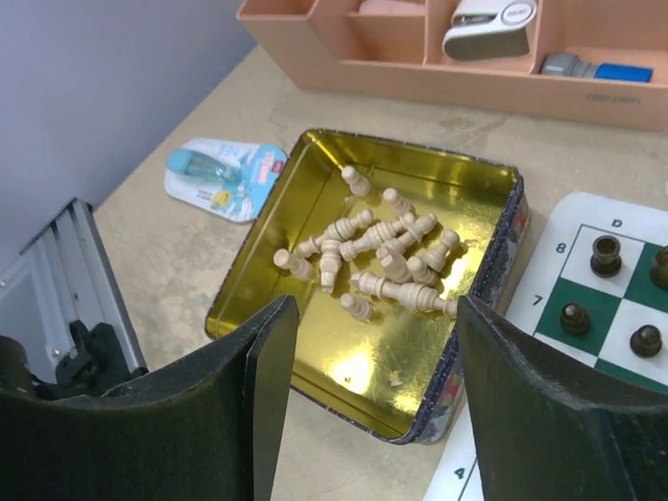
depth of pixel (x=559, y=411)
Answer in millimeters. 61 millimeters
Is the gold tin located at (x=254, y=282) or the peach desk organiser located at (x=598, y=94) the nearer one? the peach desk organiser
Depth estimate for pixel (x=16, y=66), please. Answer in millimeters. 457 millimeters
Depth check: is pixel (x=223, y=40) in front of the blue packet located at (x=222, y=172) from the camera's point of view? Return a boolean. false
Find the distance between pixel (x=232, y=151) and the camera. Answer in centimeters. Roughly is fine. 46 centimeters
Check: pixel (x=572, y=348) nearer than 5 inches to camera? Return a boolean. false
